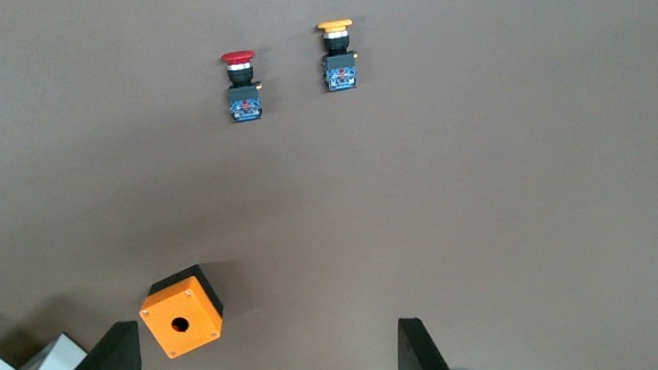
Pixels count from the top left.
> Before the grasp: does the orange box fit within a 4 cm grip aperture? (yes/no)
no
> The orange box is how far from the camera?
53 cm
